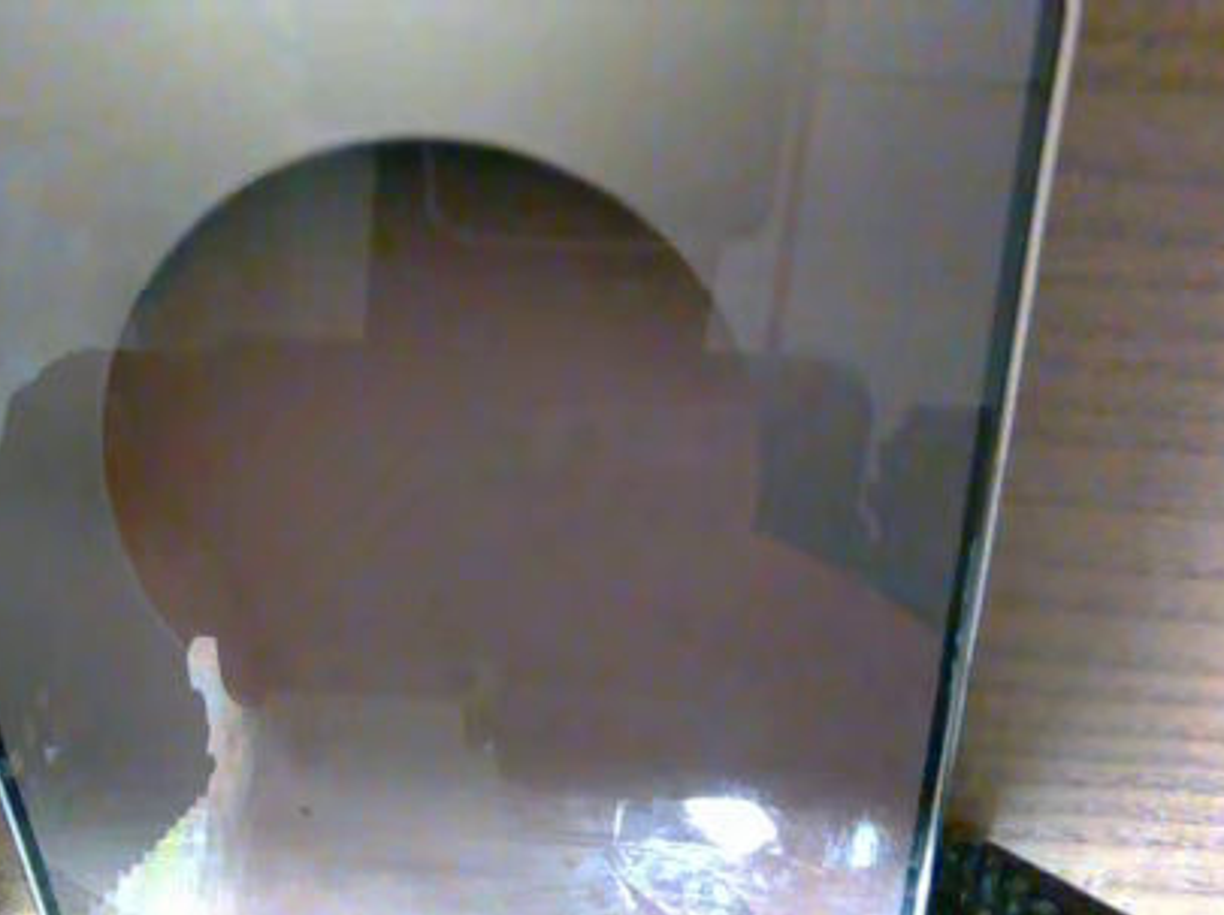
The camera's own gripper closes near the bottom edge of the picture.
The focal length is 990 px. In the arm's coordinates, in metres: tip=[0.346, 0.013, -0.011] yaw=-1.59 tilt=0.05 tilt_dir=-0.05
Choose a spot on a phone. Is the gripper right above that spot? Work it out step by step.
Phone: pixel (436, 333)
Where the gripper would land: (458, 892)
Gap right in the image ≈ -0.002 m
Gap up in the image ≈ 0.055 m
Image right, in the arm's axes = (cos(yaw), sin(yaw)) = (cos(-1.59), sin(-1.59)) = (-0.019, -1.000)
Image up, in the arm's axes = (-sin(yaw), cos(yaw)) = (1.000, -0.019)
Move = gap right × image right + gap up × image up = -0.002 × (-0.019, -1.000) + 0.055 × (1.000, -0.019) = (0.055, 0.001) m
New position = tip + move = (0.346, 0.013) + (0.055, 0.001) = (0.401, 0.014) m
Distance to move = √(0.055² + 0.001²) = 0.055 m
Lined up (within 0.02 m)? 0.055 ≥ 0.02, so no
